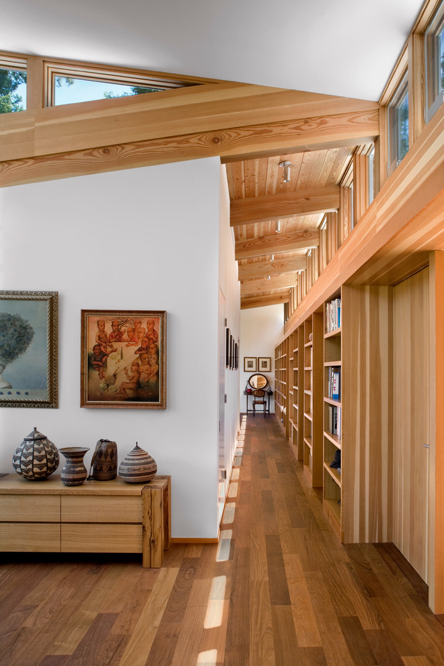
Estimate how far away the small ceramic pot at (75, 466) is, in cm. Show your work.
Opposite edges: (74, 447), (74, 486)
Real size ≈ 28.7 cm
Size in the image = 486 - 447 = 39 px
Focal length ≈ 530 px
Depth = focal length * real size / size in the image = 530 * 28.7 / 39 = 390.0 cm
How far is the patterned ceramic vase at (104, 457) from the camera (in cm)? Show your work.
Opposite edges: (102, 438), (102, 480)
Real size ≈ 31.8 cm
Size in the image = 480 - 438 = 42 px
Depth = focal length * real size / size in the image = 530 * 31.8 / 42 = 401.3 cm
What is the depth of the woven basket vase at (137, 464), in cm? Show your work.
Opposite edges: (146, 451), (124, 481)
Real size ≈ 27.4 cm
Size in the image = sqrt((146 - 124)^2 + (481 - 451)^2) = 37 px
Depth = focal length * real size / size in the image = 530 * 27.4 / 37 = 392.5 cm
